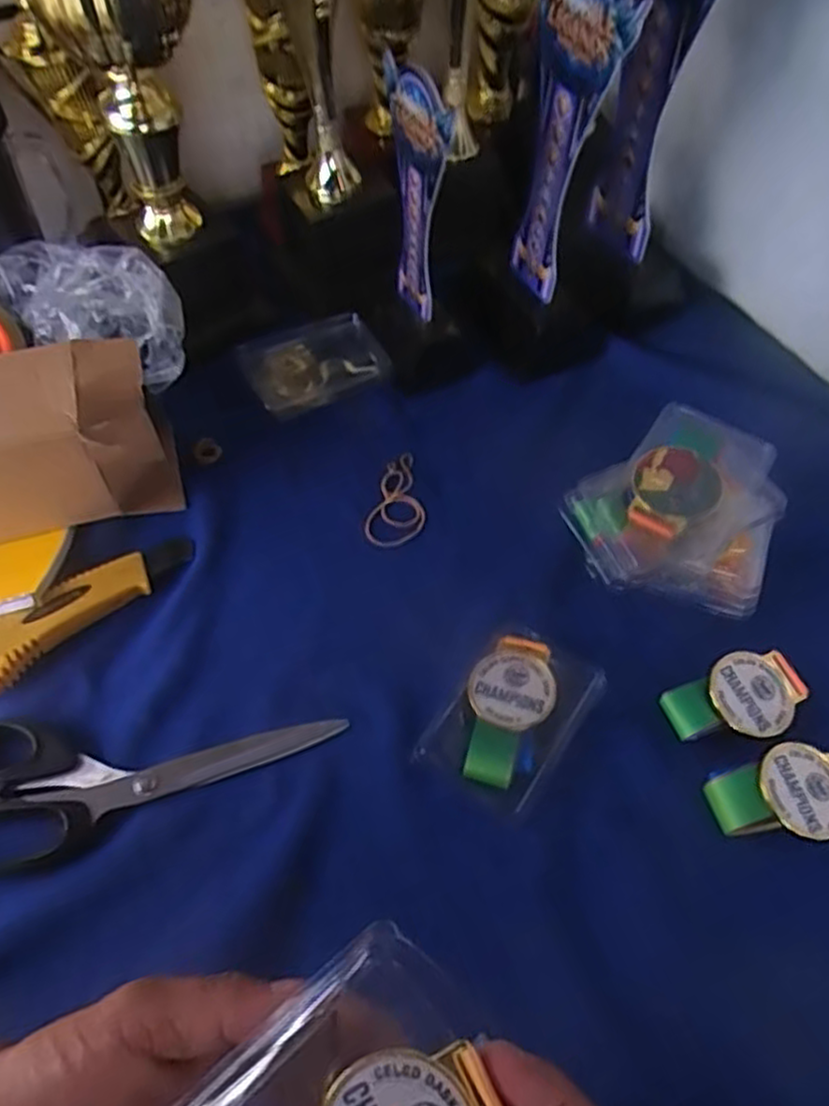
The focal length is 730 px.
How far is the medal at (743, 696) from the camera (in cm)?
42.5
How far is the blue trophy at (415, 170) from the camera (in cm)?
51.2
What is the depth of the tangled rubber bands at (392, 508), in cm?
51.6
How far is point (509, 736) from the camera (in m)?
0.409
